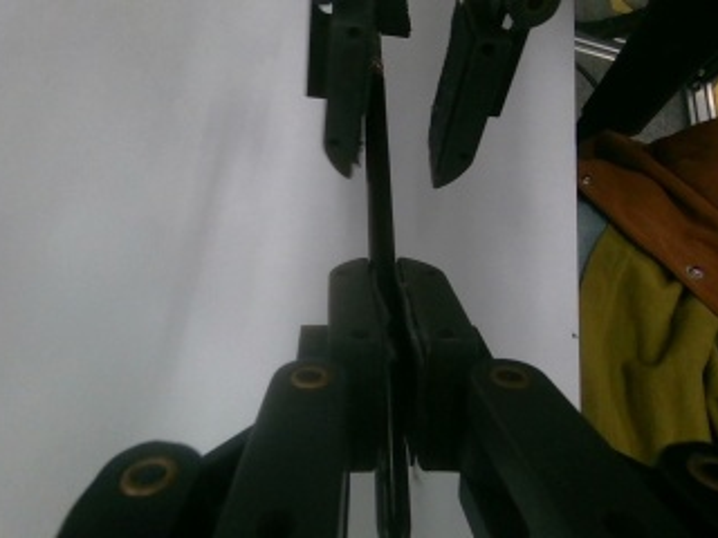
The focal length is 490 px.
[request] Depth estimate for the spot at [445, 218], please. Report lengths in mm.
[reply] about 211 mm
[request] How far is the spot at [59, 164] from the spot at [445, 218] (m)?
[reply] about 0.155 m
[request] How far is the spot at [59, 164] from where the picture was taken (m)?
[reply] about 0.178 m
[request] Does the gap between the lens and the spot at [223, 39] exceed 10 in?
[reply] no
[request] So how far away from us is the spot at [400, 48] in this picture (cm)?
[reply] about 23.7 cm
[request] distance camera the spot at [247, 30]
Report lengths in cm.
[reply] about 21.9 cm
